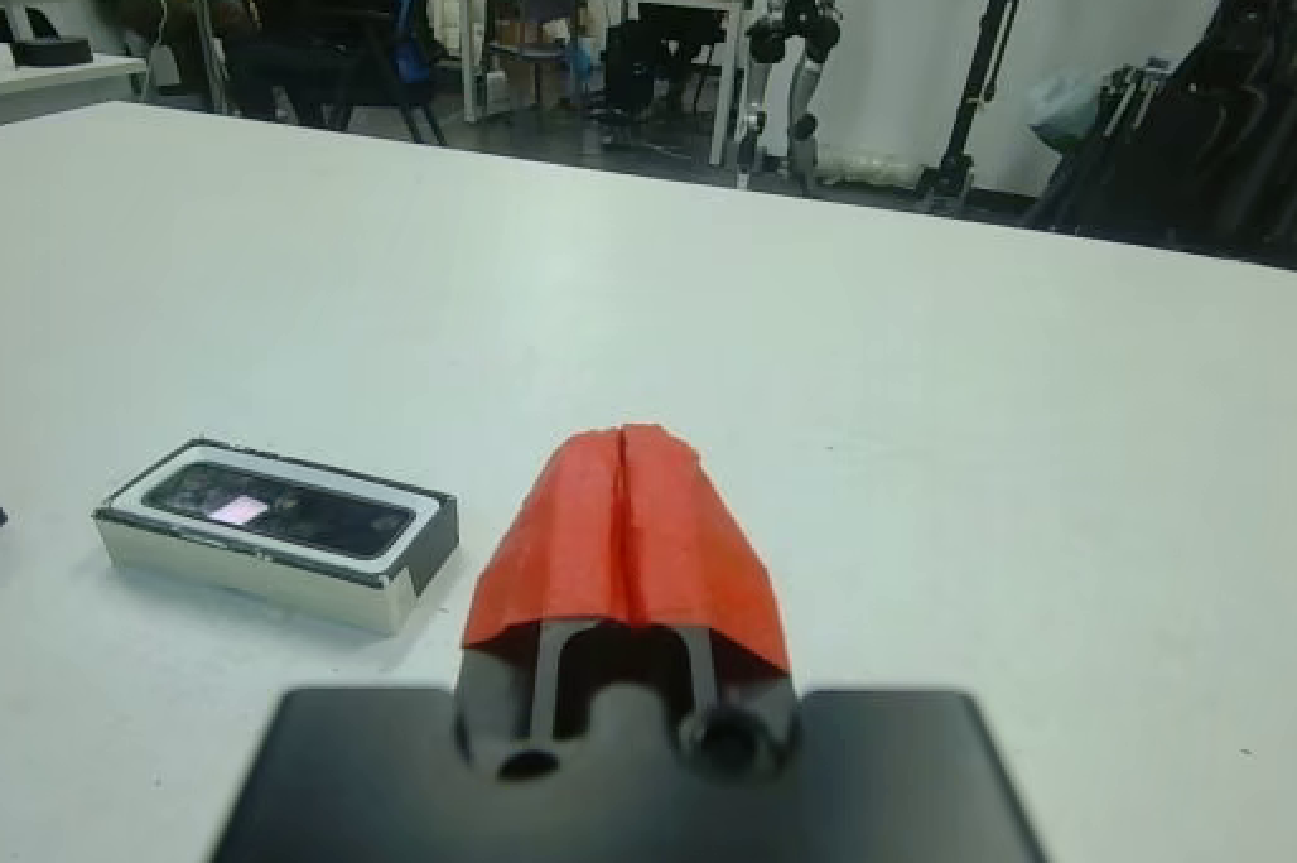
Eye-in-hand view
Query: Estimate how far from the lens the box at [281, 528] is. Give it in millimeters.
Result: roughly 241 mm
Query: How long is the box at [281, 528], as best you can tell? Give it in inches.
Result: roughly 4.3 in
